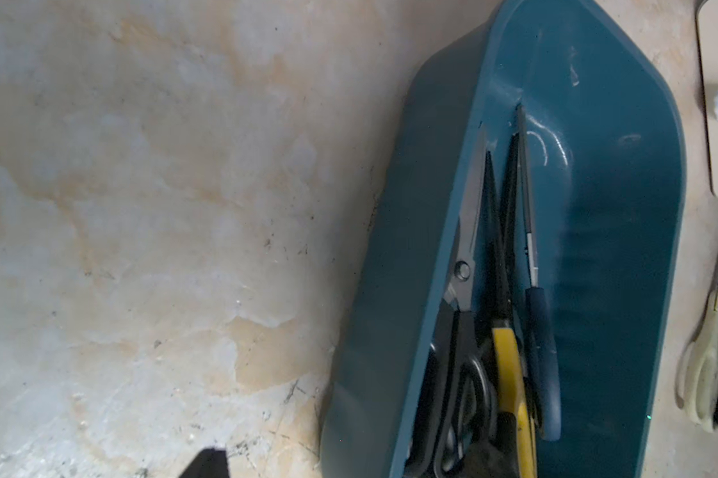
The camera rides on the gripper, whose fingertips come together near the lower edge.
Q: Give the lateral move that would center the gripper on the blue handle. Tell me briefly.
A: Should be 93 mm to the right.
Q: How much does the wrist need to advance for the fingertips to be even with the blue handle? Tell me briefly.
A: 101 mm ahead.
